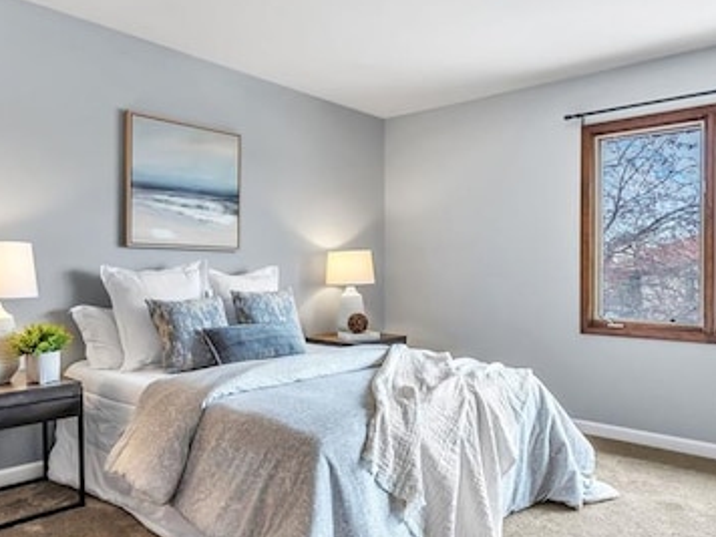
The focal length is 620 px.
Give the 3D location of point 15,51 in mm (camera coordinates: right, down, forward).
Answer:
(-1762, -1115, 3121)

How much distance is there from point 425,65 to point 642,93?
1410 millimetres

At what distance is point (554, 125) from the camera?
4411 mm

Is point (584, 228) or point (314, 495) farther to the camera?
point (584, 228)

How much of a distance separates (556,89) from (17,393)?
3833 millimetres

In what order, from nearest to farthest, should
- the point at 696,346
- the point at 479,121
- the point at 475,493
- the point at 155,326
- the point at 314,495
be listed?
the point at 314,495 < the point at 475,493 < the point at 155,326 < the point at 696,346 < the point at 479,121

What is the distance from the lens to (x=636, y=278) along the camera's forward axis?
4.16 meters

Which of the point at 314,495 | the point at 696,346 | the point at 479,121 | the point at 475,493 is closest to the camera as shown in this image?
the point at 314,495

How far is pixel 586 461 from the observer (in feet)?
10.0

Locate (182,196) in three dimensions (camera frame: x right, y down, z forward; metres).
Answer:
(-1.12, -0.46, 3.87)

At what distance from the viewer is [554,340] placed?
4.40 metres

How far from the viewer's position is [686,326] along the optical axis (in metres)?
3.91

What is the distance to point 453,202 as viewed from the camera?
494cm

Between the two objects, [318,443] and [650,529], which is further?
[650,529]

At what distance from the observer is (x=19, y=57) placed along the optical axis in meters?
3.14

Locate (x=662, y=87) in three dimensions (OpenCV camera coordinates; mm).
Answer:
(1926, -1147, 3964)

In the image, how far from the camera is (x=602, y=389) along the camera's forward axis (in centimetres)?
419

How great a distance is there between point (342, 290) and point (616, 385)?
212 centimetres

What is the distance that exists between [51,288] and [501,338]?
3.10m

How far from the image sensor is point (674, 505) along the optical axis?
2954mm

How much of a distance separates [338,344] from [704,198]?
2.48m

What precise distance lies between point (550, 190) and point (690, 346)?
1.37 m

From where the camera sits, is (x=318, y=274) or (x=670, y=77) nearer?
(x=670, y=77)
